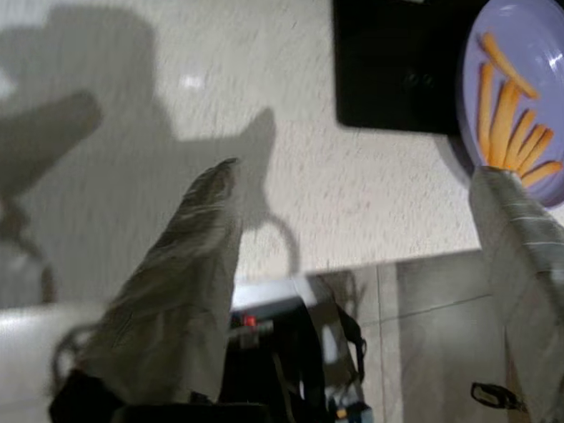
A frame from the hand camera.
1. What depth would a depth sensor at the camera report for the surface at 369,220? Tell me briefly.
Looks like 340 millimetres.
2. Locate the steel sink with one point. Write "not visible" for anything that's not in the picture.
not visible
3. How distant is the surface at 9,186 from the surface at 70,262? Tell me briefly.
Around 46 millimetres, point to point.
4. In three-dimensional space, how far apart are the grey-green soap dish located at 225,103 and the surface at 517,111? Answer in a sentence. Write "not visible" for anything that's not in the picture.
not visible
